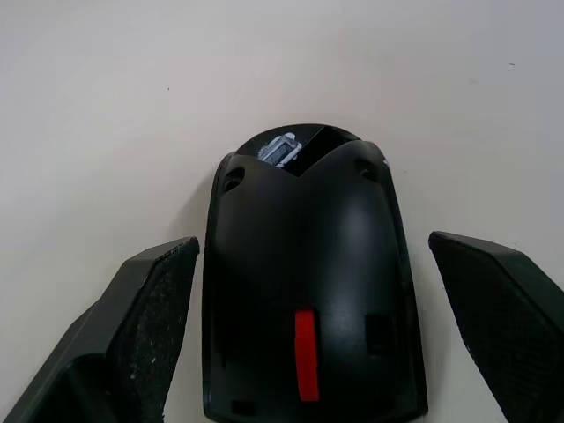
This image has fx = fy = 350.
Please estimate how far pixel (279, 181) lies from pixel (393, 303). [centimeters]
~4.7 cm.
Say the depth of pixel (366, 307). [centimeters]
~8.5 cm.
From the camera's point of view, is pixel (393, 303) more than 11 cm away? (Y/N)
N.
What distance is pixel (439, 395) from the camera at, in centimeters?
~9.0 cm.
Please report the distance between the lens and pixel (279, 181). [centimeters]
~10.4 cm.
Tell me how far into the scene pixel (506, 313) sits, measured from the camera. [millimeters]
~67 mm.
